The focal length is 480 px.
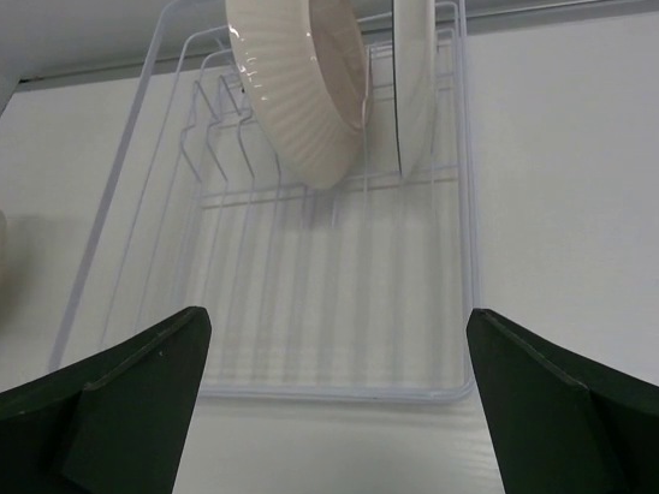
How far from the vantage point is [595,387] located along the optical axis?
0.268 feet

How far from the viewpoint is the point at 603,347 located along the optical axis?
328mm

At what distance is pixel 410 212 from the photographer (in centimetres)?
43.0

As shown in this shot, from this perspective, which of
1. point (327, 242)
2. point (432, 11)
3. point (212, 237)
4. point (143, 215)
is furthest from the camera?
point (143, 215)

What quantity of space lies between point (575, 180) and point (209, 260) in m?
0.35

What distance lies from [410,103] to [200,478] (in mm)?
334

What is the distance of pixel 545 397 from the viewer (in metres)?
0.09

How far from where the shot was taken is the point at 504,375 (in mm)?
115

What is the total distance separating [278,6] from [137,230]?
316 millimetres

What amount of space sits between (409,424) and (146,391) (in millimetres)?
283

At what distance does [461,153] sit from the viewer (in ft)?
1.43

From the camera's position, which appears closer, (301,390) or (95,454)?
(95,454)

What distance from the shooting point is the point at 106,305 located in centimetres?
50.1

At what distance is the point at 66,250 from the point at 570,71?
0.57 meters

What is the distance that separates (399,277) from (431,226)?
0.05 meters

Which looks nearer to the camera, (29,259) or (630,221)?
(630,221)

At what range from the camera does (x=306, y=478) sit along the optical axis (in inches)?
14.05

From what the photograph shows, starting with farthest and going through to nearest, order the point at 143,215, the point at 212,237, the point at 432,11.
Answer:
the point at 143,215
the point at 212,237
the point at 432,11

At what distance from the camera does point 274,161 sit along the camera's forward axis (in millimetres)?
514

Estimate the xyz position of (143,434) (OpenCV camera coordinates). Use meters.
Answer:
(-0.040, 0.041, 0.103)

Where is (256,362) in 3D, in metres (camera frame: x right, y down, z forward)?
(-0.064, 0.101, 0.415)

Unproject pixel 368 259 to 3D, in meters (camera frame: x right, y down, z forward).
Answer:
(0.035, 0.011, 0.424)
